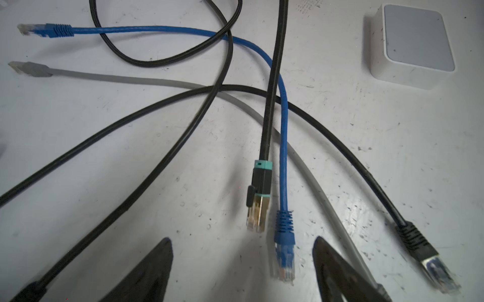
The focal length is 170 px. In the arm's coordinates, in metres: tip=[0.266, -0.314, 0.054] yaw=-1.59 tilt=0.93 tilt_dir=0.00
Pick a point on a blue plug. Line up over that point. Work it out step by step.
Blue plug: at (284, 251)
Spot straight below the gripper: (241, 243)
Error right in the picture ≈ 0.031 m
Error up in the picture ≈ -0.005 m
Picture right, in the arm's axes = (cos(yaw), sin(yaw)) = (cos(-1.59), sin(-1.59)) = (-0.019, -1.000)
Picture up, in the arm's axes = (-sin(yaw), cos(yaw)) = (1.000, -0.019)
Move = error right × picture right + error up × picture up = 0.031 × (-0.019, -1.000) + (-0.005) × (1.000, -0.019) = (-0.006, -0.031) m
Goal = tip + move = (0.266, -0.314) + (-0.006, -0.031) = (0.260, -0.345) m
Length of the move = √((-0.006)² + (-0.031)²) = 0.032 m
Already lined up (within 0.02 m)? 0.032 ≥ 0.02, so no
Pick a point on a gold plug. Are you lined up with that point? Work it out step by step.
Gold plug: at (257, 209)
Spot straight below the gripper: (241, 243)
Error right in the picture ≈ 0.012 m
Error up in the picture ≈ 0.018 m
Picture right, in the arm's axes = (cos(yaw), sin(yaw)) = (cos(-1.59), sin(-1.59)) = (-0.019, -1.000)
Picture up, in the arm's axes = (-sin(yaw), cos(yaw)) = (1.000, -0.019)
Move = error right × picture right + error up × picture up = 0.012 × (-0.019, -1.000) + 0.018 × (1.000, -0.019) = (0.018, -0.012) m
Goal = tip + move = (0.266, -0.314) + (0.018, -0.012) = (0.284, -0.326) m
Length of the move = √(0.018² + (-0.012)²) = 0.022 m
Lined up (within 0.02 m)? 0.022 ≥ 0.02, so no
